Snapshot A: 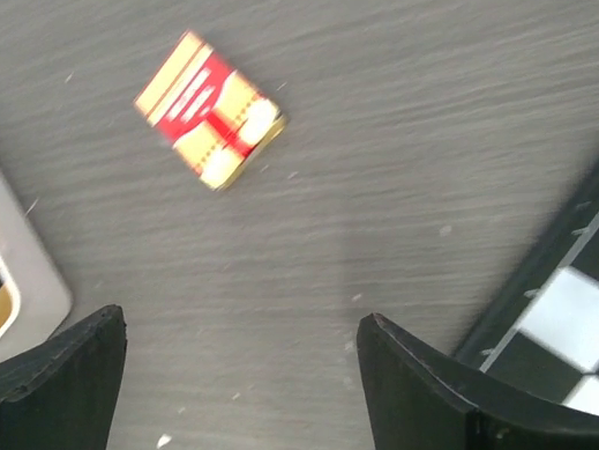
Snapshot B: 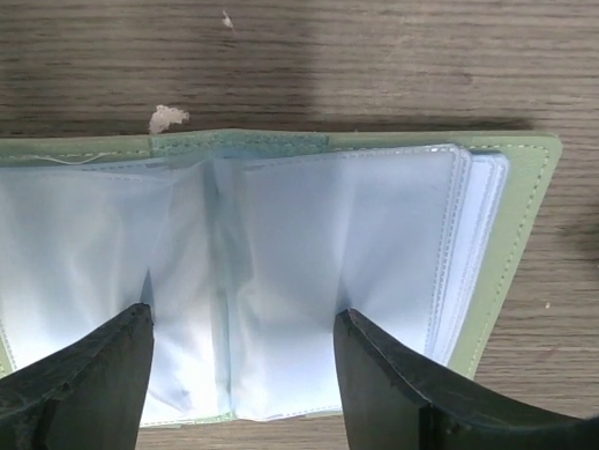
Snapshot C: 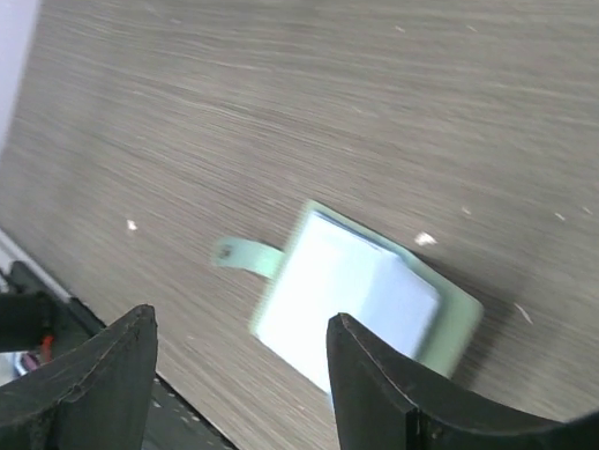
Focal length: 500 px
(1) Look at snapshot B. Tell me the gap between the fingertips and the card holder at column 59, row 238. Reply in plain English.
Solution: From the end effector fingertips to the card holder at column 59, row 238 it is 6 centimetres.
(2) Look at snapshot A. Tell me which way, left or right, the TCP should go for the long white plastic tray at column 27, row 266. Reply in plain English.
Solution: To reach the long white plastic tray at column 27, row 266, the hand has to go left.
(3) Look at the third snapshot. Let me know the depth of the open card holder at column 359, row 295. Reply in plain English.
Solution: Seen from the camera, the open card holder at column 359, row 295 lies at a depth of 30 centimetres.
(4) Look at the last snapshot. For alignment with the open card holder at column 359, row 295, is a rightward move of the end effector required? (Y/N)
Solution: Y
